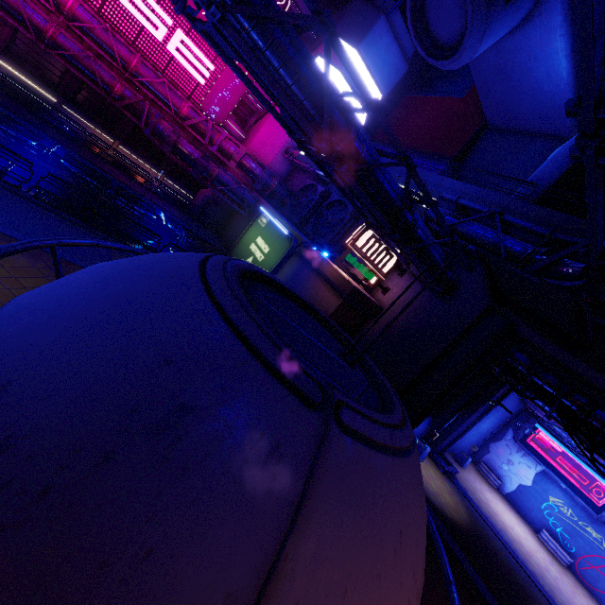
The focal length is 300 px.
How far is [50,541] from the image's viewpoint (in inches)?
76.2

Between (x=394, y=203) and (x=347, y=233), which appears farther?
(x=347, y=233)

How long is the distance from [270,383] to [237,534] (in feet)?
3.70

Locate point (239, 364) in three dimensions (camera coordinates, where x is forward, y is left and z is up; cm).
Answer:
(280, 58, -57)

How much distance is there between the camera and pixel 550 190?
16.6m

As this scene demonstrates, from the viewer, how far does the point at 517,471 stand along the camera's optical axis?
27.7m

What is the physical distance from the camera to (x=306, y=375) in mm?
3080

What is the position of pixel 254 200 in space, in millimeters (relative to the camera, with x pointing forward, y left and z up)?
(29391, 4638, 9873)

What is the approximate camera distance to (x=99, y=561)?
75.8 inches

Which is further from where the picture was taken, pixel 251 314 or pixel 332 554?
pixel 251 314

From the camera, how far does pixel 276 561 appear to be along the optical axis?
7.31ft

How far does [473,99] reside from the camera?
2916 cm

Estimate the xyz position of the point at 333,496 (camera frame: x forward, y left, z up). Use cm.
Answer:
(261, -27, -168)

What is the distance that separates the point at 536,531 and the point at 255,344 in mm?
35431

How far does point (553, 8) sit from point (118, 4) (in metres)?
31.9

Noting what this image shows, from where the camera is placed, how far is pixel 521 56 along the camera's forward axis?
19.8m

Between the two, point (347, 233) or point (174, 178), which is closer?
point (347, 233)

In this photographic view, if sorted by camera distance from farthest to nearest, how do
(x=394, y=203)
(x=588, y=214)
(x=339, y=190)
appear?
(x=339, y=190), (x=394, y=203), (x=588, y=214)

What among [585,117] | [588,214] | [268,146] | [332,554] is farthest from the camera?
[268,146]

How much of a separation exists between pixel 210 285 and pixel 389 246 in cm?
1374

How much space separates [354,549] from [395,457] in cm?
106

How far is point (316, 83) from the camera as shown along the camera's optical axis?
8297 mm

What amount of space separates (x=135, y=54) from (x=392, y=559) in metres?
37.3
